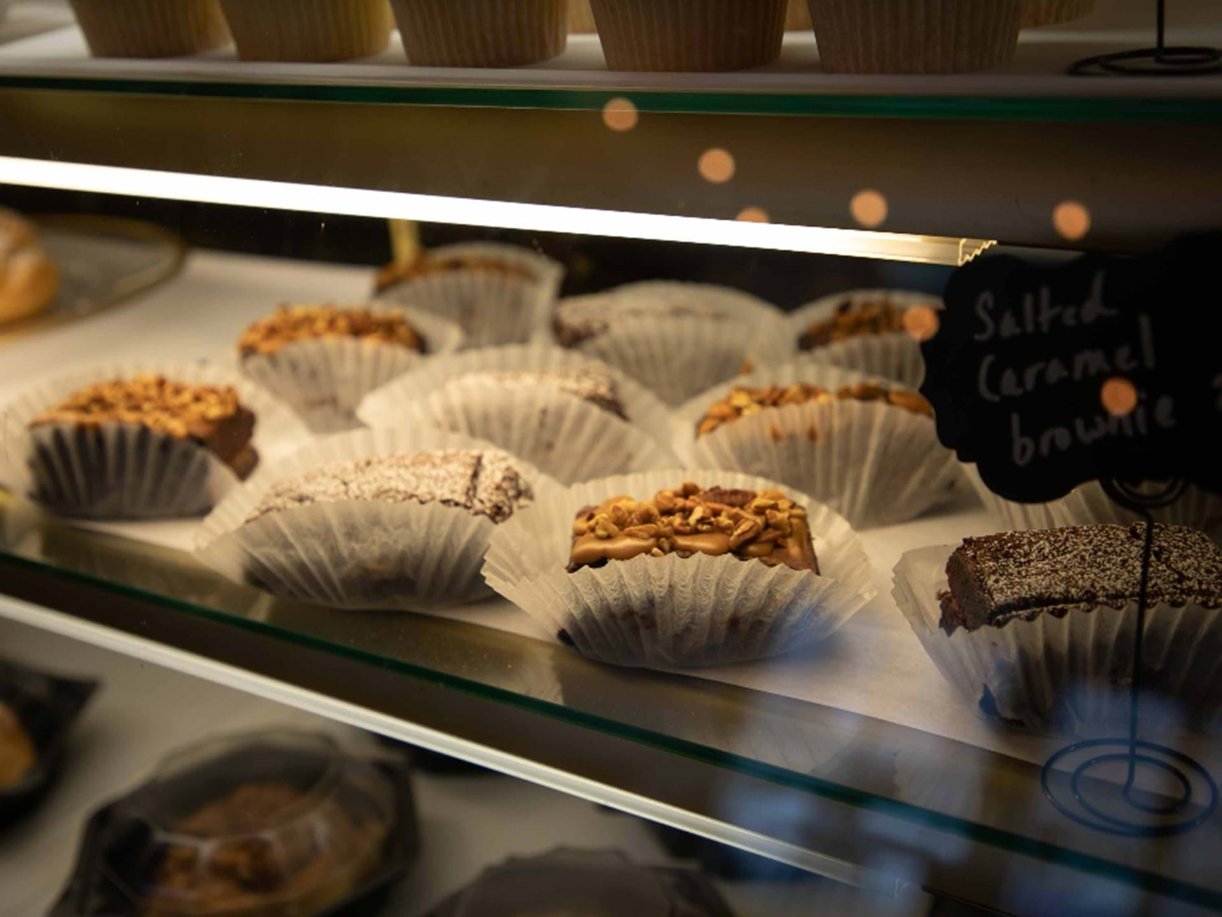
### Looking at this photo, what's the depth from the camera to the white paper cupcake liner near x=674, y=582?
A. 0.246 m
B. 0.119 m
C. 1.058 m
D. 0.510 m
D

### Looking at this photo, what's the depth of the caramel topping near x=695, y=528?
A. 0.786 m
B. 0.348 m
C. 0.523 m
C

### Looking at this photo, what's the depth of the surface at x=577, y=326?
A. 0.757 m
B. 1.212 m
A

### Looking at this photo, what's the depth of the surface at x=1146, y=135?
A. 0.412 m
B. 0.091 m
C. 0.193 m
A

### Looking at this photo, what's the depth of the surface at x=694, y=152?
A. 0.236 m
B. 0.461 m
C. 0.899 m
B

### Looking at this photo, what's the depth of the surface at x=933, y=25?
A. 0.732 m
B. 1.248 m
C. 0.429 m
C

